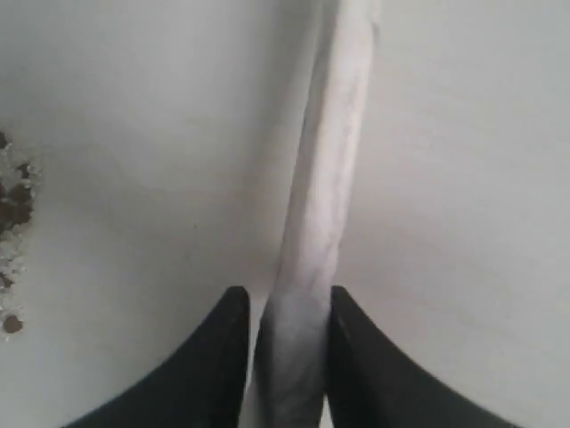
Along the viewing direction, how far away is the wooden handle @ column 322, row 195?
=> 9.9 cm.
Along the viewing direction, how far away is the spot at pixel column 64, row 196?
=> 18.0 cm.
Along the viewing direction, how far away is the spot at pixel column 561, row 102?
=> 11.2 cm.
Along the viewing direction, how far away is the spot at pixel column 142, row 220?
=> 16.7 cm.
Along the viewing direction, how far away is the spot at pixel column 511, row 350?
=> 12.4 cm.
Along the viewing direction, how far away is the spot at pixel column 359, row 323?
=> 9.5 cm.
